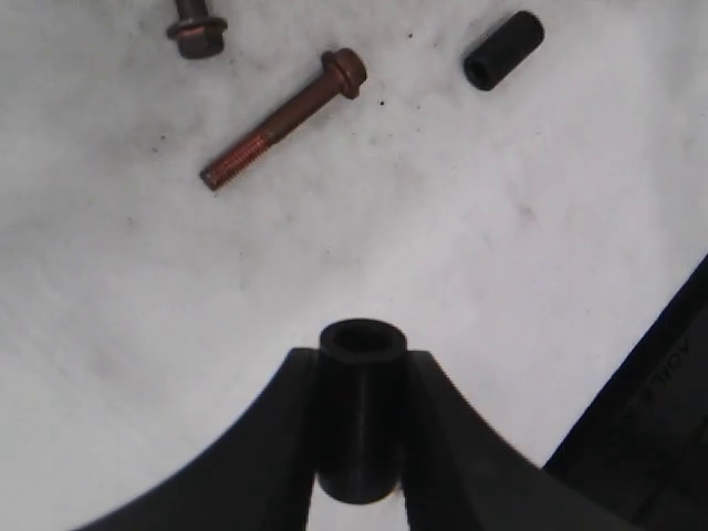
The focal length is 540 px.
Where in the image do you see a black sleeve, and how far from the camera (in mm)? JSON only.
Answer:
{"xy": [362, 414], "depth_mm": 103}

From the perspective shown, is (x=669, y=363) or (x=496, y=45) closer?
(x=496, y=45)

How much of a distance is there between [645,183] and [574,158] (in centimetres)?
5.4

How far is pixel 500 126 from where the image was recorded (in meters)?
0.253

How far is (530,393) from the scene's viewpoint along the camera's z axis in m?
0.287

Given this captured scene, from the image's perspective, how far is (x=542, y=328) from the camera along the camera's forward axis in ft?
0.931

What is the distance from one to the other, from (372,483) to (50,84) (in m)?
0.155

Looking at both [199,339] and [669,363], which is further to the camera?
[669,363]

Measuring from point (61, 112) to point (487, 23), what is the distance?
0.568ft

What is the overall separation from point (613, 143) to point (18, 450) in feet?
0.963

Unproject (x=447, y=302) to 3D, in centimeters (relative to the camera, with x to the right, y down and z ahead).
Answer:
(4.3, 2.9, 25.6)

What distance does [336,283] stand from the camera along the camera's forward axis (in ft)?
0.756

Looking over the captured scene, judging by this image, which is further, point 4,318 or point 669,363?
point 669,363

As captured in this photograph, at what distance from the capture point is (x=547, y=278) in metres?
0.280

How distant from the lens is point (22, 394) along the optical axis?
187 millimetres

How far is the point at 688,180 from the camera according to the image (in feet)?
1.027

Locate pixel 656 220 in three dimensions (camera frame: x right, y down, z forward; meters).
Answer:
(0.168, -0.012, 0.307)

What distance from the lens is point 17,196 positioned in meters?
0.177
